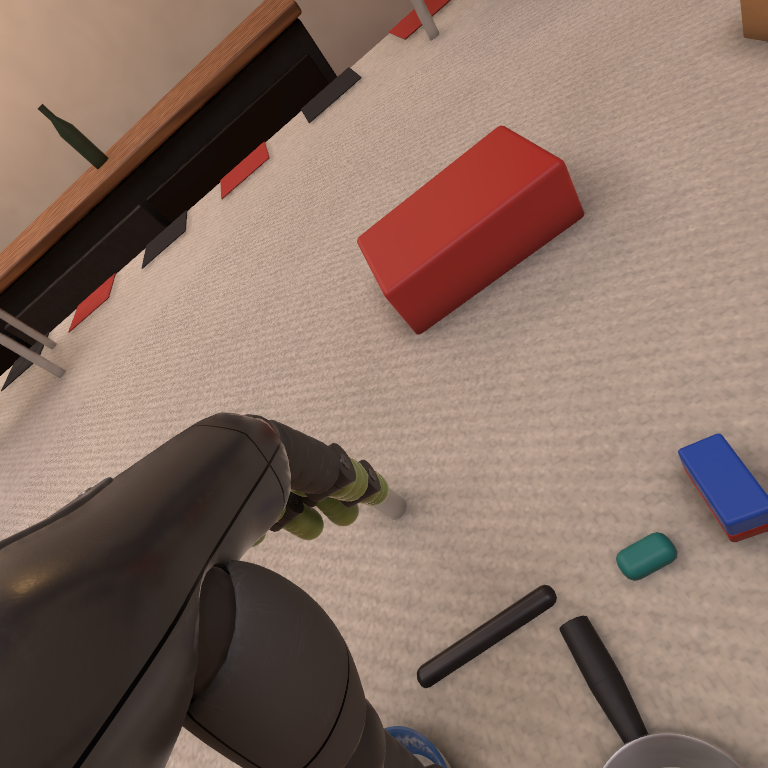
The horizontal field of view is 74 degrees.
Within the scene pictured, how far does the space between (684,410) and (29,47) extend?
3413mm

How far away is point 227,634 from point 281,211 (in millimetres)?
1148

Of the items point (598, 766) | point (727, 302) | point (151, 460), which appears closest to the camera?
point (151, 460)

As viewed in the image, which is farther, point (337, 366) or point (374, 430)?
point (337, 366)

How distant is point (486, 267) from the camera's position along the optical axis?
59.5 centimetres

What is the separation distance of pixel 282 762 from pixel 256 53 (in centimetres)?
230.5

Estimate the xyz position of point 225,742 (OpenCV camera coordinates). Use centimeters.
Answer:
(-2.7, 6.2, 8.9)

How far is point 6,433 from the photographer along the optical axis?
1365mm

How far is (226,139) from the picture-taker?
206.0 cm

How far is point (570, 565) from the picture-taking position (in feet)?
1.263

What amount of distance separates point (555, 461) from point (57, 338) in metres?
1.685

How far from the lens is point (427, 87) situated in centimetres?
105.9

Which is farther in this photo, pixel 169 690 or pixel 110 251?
pixel 110 251

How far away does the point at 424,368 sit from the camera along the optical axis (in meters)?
0.594

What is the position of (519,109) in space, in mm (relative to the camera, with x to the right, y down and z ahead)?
(212, -430, 800)

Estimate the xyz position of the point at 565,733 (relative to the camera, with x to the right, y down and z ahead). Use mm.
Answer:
(117, 226, 330)

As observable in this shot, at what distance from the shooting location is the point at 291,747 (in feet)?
0.301

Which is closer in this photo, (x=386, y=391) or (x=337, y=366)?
(x=386, y=391)

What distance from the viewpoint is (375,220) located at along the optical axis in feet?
2.834

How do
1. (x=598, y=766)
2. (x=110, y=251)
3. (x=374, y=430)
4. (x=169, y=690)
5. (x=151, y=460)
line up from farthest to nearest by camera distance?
1. (x=110, y=251)
2. (x=374, y=430)
3. (x=598, y=766)
4. (x=151, y=460)
5. (x=169, y=690)

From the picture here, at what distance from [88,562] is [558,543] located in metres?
0.384

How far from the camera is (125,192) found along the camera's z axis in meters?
2.155

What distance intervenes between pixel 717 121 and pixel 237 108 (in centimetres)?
197.4
